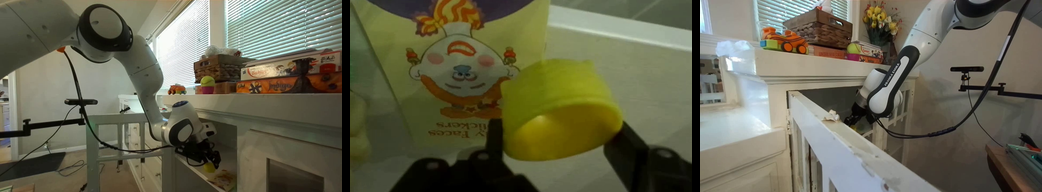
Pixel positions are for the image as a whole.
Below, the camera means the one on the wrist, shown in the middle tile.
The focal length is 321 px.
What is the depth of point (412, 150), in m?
0.295
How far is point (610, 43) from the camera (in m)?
0.183
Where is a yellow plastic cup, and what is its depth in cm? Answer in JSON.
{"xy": [554, 85], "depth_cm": 13.4}
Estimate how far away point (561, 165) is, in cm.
30.7
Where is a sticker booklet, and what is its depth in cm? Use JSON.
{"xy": [454, 64], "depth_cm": 20.0}
